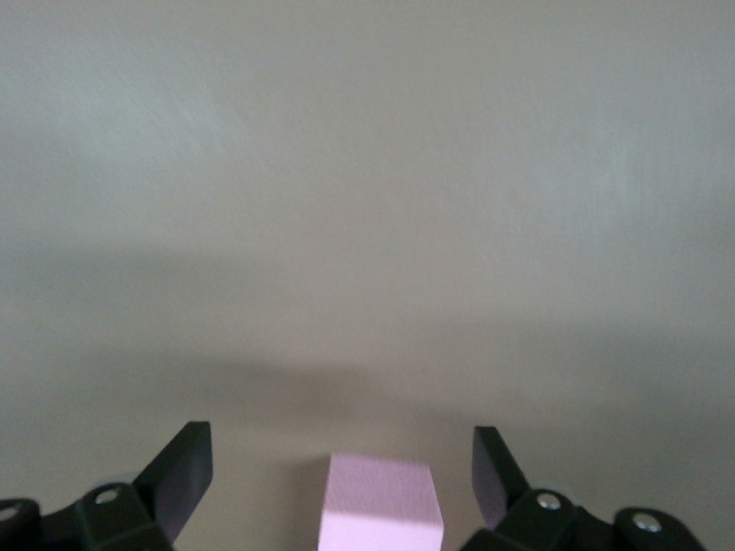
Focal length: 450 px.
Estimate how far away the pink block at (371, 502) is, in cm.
23.7
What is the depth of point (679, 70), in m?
0.24
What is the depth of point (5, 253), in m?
0.26
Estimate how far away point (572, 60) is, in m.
0.24
